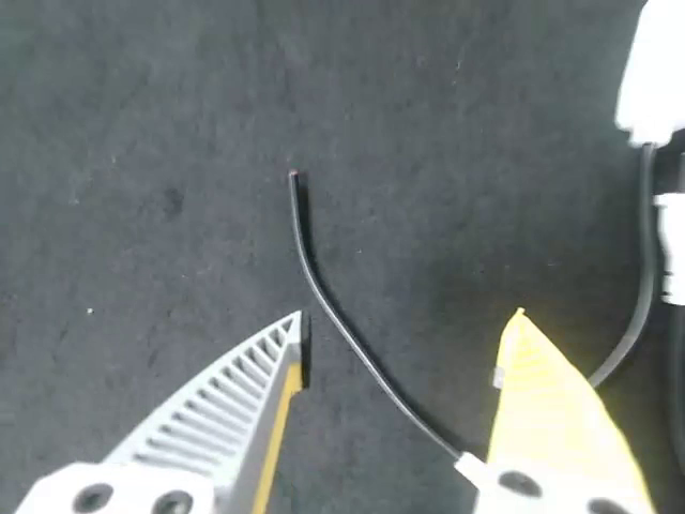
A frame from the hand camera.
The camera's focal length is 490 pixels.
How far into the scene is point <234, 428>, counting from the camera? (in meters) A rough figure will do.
The camera is 0.09 m from point <234, 428>.
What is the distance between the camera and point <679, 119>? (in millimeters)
The camera is 167 mm from point <679, 119>.
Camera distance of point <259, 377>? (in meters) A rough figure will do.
Roughly 0.10 m.
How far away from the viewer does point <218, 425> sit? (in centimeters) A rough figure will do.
Estimated at 9 cm.
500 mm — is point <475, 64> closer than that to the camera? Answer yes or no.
yes
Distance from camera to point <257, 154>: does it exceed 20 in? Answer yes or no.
no
